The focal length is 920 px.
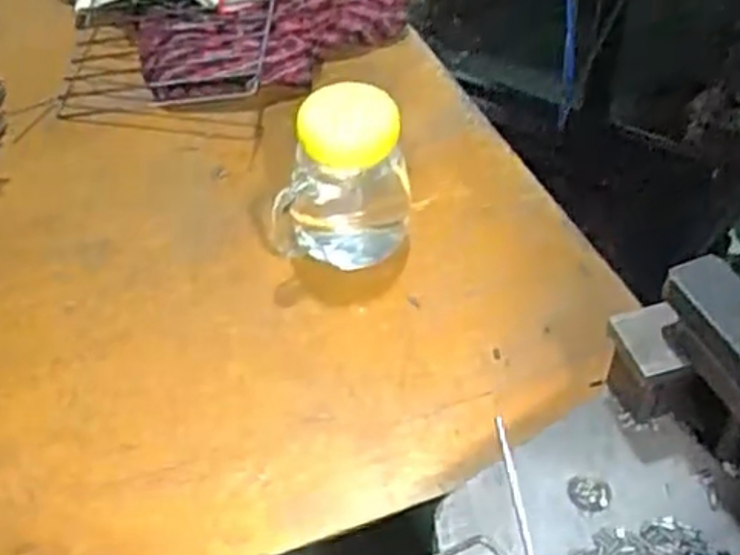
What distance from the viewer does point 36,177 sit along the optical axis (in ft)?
2.40

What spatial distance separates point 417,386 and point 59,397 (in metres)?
0.23

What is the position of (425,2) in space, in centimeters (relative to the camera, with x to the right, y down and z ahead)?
(12.0, -60.5, 203.8)

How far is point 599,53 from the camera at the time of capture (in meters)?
1.23

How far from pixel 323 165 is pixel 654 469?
0.876 ft

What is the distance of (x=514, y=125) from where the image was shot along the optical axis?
4.274 feet

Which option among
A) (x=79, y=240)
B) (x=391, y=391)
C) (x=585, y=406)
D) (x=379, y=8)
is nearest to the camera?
(x=585, y=406)

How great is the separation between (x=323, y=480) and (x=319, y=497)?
1.0 cm

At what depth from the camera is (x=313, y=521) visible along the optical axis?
0.53m

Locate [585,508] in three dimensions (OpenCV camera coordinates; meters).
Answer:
(0.105, 0.113, 0.457)

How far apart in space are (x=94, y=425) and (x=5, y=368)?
96 mm

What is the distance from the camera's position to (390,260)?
0.64 meters

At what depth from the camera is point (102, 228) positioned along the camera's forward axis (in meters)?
0.68

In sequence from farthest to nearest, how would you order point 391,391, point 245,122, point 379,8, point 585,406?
point 379,8
point 245,122
point 391,391
point 585,406

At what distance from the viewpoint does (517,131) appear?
1299 millimetres

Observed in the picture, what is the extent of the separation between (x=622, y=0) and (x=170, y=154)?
0.69m

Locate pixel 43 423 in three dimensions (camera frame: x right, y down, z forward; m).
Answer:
(-0.205, 0.092, 0.563)

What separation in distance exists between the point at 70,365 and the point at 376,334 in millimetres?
205

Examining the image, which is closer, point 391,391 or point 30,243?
point 391,391

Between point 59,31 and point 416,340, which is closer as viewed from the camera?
point 416,340

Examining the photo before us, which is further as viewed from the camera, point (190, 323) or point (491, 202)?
point (491, 202)

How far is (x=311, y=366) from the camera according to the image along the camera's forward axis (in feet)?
1.92

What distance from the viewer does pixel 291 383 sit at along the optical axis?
578mm
